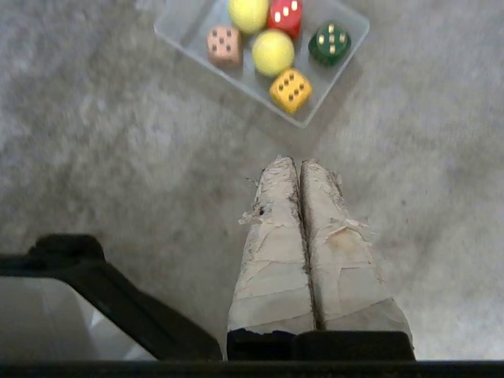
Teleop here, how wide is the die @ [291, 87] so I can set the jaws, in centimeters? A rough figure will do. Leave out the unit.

6

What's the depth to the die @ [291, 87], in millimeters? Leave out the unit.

502

